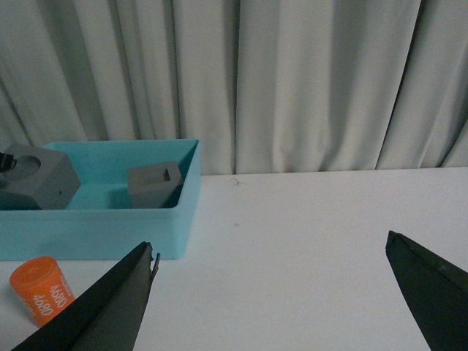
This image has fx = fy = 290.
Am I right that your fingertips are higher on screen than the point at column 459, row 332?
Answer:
Yes.
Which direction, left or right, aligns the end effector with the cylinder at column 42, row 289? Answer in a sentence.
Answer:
For alignment with the cylinder at column 42, row 289, the direction of travel is left.
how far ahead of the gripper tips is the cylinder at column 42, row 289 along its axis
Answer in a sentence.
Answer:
Along the tool axis, the cylinder at column 42, row 289 sits beyond the tool tip by 13.8 cm.
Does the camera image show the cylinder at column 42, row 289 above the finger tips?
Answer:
No.
